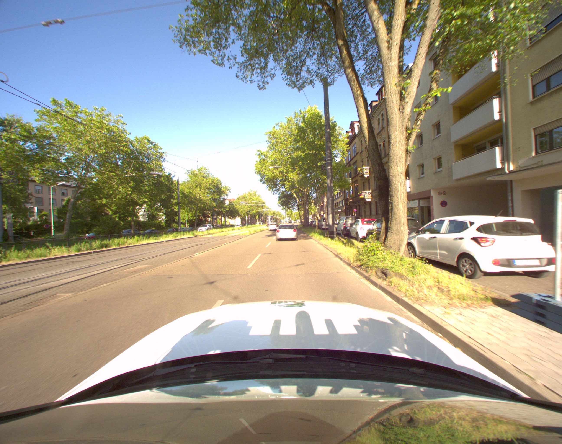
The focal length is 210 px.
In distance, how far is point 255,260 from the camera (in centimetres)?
852

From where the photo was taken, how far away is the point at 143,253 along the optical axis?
1172 centimetres

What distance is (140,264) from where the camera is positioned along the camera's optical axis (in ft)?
26.9

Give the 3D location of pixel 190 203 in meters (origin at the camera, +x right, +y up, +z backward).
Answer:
(-22.73, 3.98, -50.42)

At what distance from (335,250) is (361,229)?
434 cm

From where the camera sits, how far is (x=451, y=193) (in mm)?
18199

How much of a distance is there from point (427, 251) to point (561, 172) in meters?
9.19

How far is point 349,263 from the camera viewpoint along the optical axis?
7148 millimetres

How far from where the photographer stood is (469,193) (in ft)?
59.4

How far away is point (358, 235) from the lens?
13744mm

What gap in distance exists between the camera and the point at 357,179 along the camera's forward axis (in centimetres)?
3887

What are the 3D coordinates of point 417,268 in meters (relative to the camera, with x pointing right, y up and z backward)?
(3.24, -1.14, -5.13)

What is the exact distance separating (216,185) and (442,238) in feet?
188

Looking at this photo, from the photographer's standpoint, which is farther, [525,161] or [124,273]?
[525,161]

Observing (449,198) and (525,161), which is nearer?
(525,161)

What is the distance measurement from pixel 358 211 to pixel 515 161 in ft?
93.2

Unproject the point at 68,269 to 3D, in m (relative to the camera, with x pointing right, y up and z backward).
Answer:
(-8.21, -1.84, -8.00)

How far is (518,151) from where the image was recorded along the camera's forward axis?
11354 millimetres

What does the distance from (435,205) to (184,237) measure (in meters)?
25.1

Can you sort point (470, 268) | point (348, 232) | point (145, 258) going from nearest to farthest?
point (470, 268) → point (145, 258) → point (348, 232)

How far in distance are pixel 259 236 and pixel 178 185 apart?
31570 mm

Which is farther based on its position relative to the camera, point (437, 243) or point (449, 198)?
point (449, 198)

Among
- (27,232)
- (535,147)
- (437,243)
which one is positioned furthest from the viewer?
(27,232)
